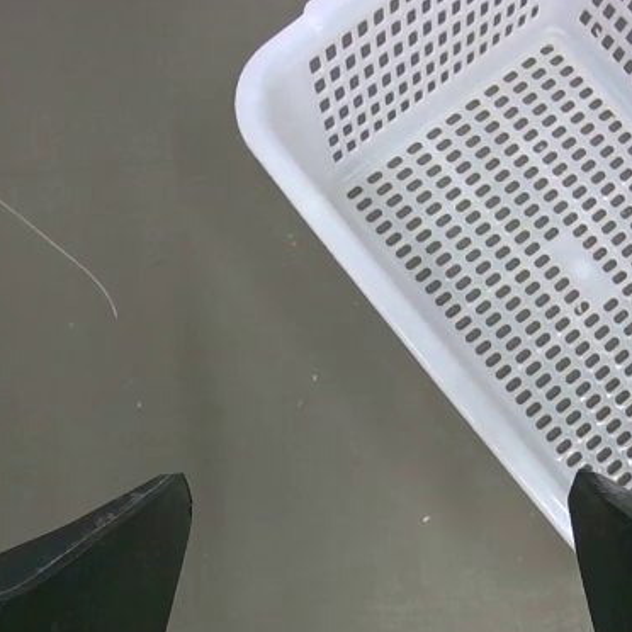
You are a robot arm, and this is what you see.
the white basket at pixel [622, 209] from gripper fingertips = 33.7 cm
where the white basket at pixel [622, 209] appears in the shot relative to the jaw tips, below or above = above
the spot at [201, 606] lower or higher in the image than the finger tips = lower
